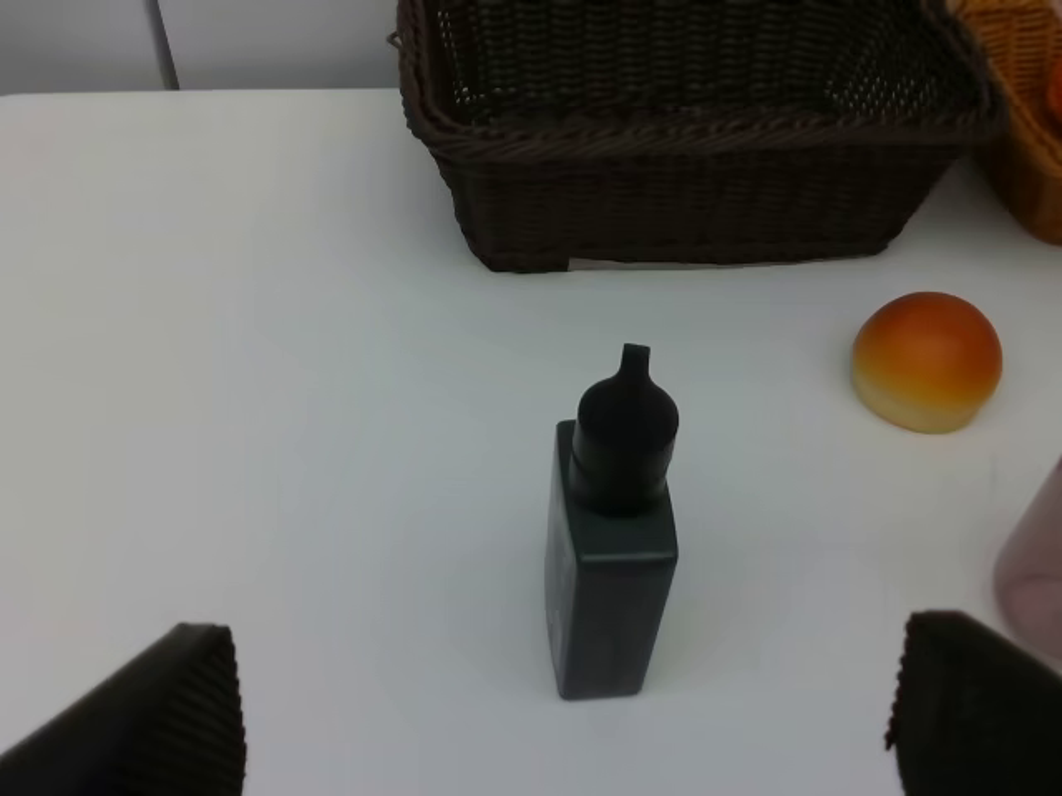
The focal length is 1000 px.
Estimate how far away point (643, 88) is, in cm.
62.4
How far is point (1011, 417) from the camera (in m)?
0.488
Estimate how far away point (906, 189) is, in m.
0.505
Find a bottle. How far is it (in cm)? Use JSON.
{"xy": [609, 548], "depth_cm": 29.4}
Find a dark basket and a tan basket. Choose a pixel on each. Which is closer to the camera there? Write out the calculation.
Dark basket: pixel (633, 131), depth ≈ 45.2 cm
Tan basket: pixel (1019, 32), depth ≈ 63.7 cm
Depths: 45.2 < 63.7
Answer: dark basket
